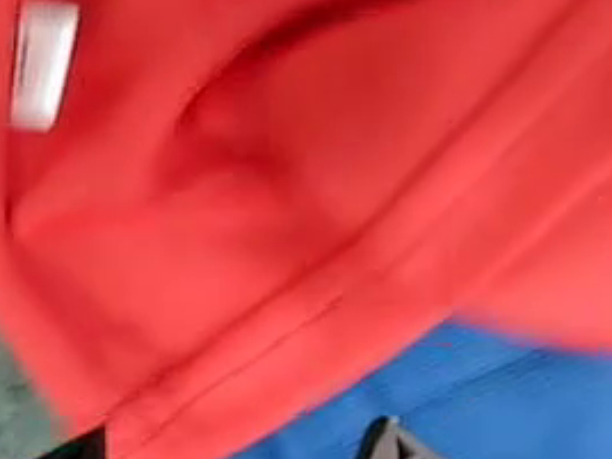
Depth of the spot at pixel (489, 343) from the viewer?
A: 281 millimeters
B: 165 millimeters
Answer: B
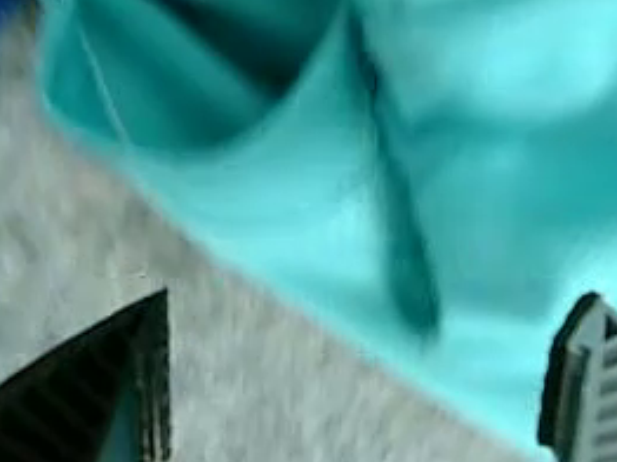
Depth of the spot at pixel (74, 215) from the viewer?
A: 86 millimeters
B: 169 millimeters
C: 44 millimeters
D: 22 millimeters
Answer: B
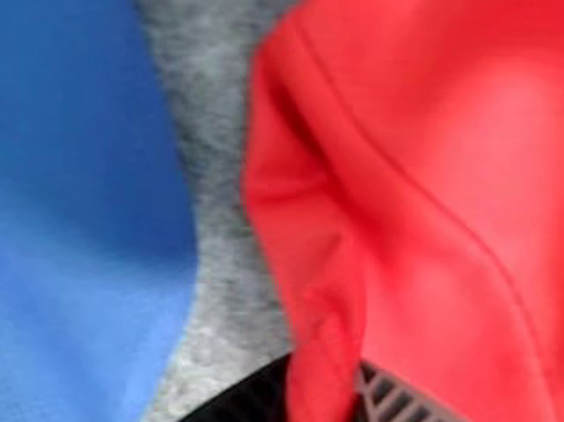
Depth of the spot at pixel (43, 378) from the viewer?
A: 209 millimeters
B: 137 millimeters
C: 320 millimeters
Answer: B
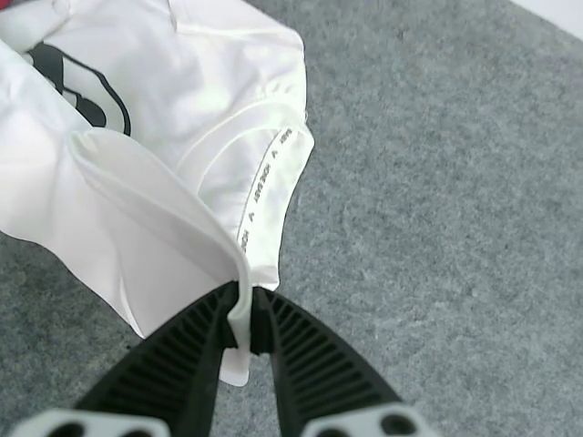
Depth of the white shirt at (165, 136) from the viewer?
A: 230 millimeters
B: 138 millimeters
Answer: A
